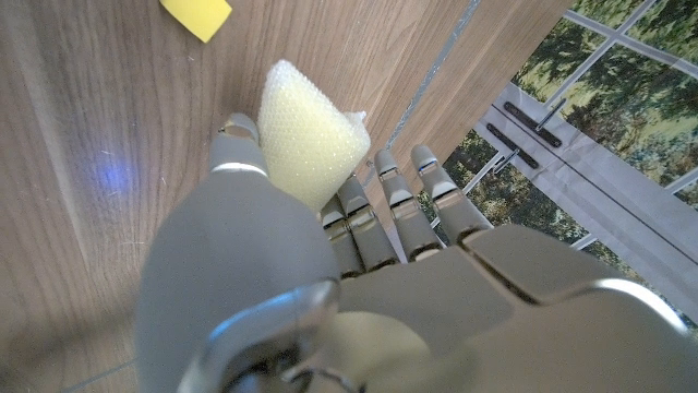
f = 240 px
depth check: point (x=227, y=19) vs point (x=514, y=141), which is farther

Point (x=514, y=141).

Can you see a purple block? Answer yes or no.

No.

So how far is the block at pixel (x=195, y=16) from point (x=107, y=210), in cm? If something is missing from the image, reply "N/A".

About 17.1 cm.

